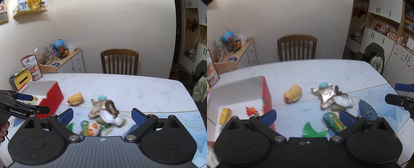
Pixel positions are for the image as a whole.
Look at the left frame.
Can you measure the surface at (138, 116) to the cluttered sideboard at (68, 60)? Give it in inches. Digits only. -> 42.5
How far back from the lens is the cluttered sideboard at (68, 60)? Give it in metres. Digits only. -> 1.044
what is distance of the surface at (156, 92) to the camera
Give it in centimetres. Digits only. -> 46.3
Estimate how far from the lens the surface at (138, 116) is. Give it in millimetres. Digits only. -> 102
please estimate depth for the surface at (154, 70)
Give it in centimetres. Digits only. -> 116.8
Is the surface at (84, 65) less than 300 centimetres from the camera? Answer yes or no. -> yes
